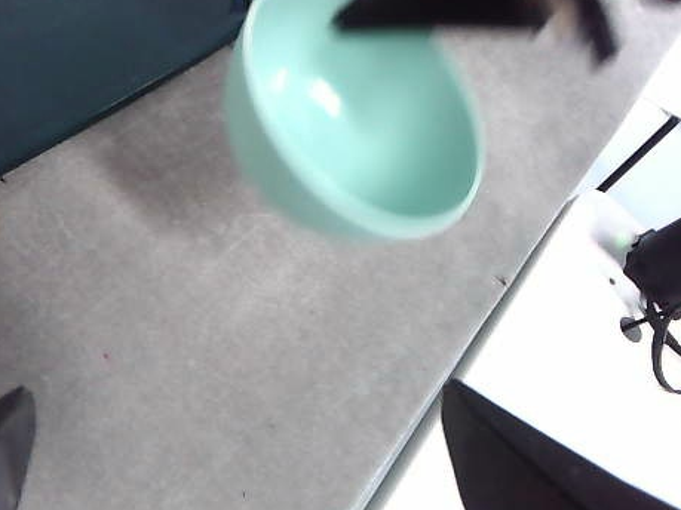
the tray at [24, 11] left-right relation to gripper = left
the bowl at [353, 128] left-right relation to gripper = right
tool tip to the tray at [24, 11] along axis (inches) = 13
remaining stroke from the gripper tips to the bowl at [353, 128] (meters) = 0.25
